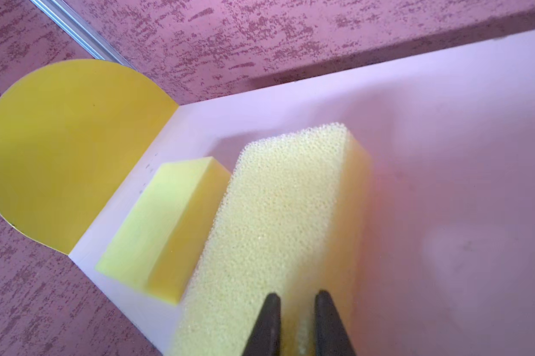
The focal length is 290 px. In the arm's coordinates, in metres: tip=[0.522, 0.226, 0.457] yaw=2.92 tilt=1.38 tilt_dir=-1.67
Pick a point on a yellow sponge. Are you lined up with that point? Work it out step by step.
Yellow sponge: pixel (282, 244)
Going straight down, the gripper lands at: (298, 316)
Error right in the picture ≈ -0.005 m
Error up in the picture ≈ 0.026 m
Picture right, in the arm's axes = (cos(yaw), sin(yaw)) = (cos(2.92), sin(2.92)) = (-0.976, 0.220)
Picture up, in the arm's axes = (-sin(yaw), cos(yaw)) = (-0.220, -0.976)
Move = error right · picture right + error up · picture up = -0.005 · (-0.976, 0.220) + 0.026 · (-0.220, -0.976) = (-0.001, -0.026) m
Goal = tip + move = (0.522, 0.226) + (-0.001, -0.026) = (0.521, 0.200) m
Distance to move = √((-0.001)² + (-0.026)²) = 0.026 m
Lined up (within 0.02 m)? 0.026 ≥ 0.02, so no
